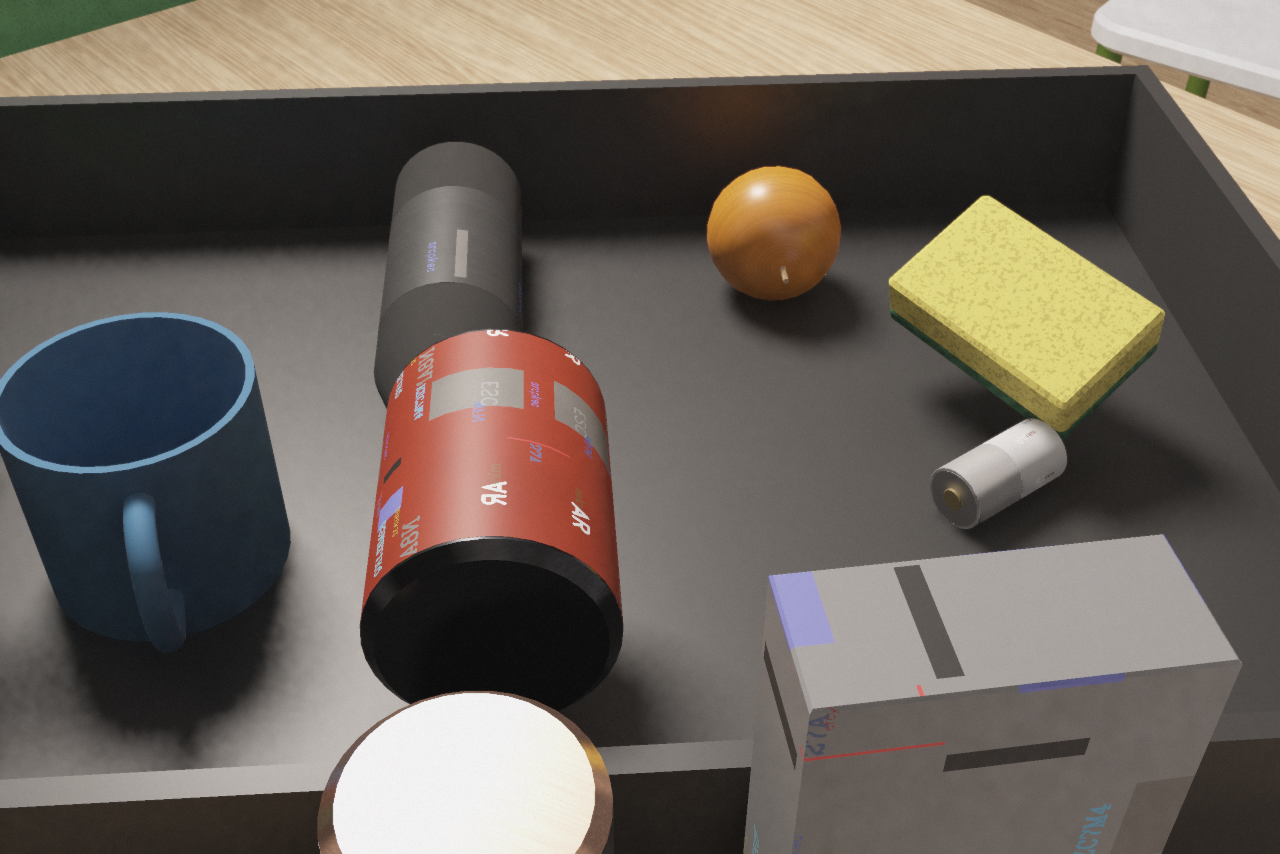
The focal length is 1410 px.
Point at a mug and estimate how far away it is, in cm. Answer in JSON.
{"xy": [174, 495], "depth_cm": 46.8}
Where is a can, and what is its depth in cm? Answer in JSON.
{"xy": [493, 526], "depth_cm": 38.1}
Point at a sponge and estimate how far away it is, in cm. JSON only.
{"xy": [1025, 315], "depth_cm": 56.2}
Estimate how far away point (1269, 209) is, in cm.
73.5
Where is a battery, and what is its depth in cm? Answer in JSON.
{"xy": [998, 473], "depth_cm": 53.9}
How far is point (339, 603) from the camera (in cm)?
51.9
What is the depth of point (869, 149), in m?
0.705
